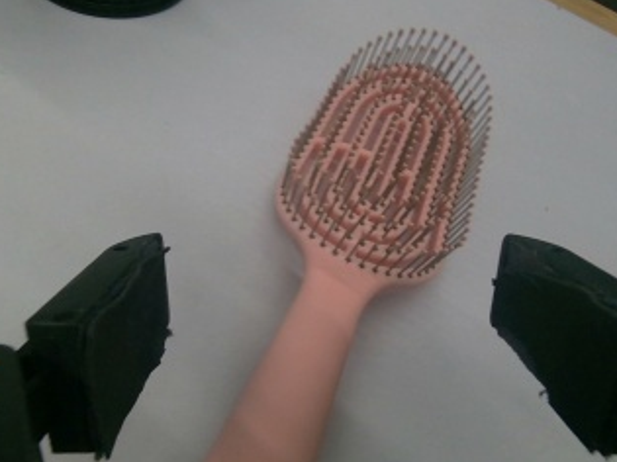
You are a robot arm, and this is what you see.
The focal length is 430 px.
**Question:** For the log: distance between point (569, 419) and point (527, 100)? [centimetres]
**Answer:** Just about 21.5 centimetres.

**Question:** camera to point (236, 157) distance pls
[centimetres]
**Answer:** 17.7 centimetres or so.

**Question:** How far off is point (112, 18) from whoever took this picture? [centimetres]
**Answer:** Roughly 20.4 centimetres.

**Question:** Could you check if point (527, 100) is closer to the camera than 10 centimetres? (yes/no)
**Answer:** No

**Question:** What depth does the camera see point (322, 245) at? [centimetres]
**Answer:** It's 13.9 centimetres away.

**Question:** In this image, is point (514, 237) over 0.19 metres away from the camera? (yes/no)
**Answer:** No

